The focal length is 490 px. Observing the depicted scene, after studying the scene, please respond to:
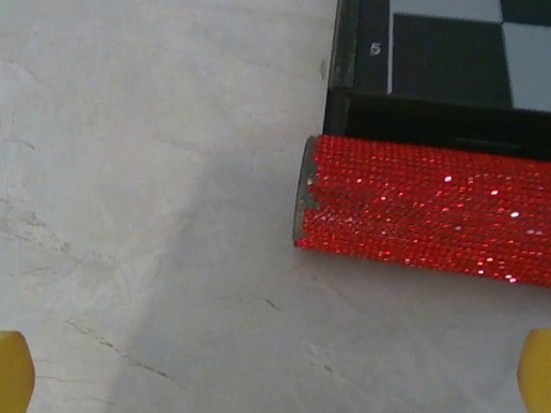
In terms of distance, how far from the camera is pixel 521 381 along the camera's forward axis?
9.7 cm

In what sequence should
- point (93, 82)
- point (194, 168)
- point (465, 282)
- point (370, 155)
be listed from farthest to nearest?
point (93, 82)
point (194, 168)
point (465, 282)
point (370, 155)

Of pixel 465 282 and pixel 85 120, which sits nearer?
pixel 465 282

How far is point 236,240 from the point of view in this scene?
17.7cm

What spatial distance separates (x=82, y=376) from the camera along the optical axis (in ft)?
0.509

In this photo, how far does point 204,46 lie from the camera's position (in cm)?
22.1

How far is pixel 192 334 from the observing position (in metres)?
0.162

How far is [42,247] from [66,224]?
0.038 ft

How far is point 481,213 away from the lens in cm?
14.2

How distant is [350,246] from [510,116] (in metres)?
0.067

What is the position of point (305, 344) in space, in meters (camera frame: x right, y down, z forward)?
(0.010, 0.044, 0.160)

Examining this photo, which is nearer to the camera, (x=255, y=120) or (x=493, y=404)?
(x=493, y=404)

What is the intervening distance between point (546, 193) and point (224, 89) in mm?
130

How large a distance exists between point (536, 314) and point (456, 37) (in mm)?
99

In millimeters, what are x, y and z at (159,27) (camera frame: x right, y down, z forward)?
(-55, -86, 227)

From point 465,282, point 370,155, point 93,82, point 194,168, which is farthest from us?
point 93,82

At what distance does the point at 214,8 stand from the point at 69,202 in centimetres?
11.8

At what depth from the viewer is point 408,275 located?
17.1 cm

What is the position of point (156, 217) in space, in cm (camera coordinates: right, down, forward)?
(-4.4, 0.4, 18.1)

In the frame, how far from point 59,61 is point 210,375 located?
15.6cm

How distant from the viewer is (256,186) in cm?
18.7

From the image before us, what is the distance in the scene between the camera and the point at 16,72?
0.214 meters
